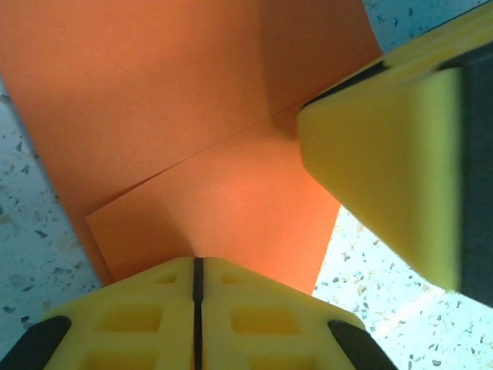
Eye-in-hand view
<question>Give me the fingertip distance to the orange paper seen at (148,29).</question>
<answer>About 2.4 inches</answer>
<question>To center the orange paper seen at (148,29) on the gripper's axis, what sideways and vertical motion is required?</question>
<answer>Left: 0.5 inches and up: 2.2 inches</answer>
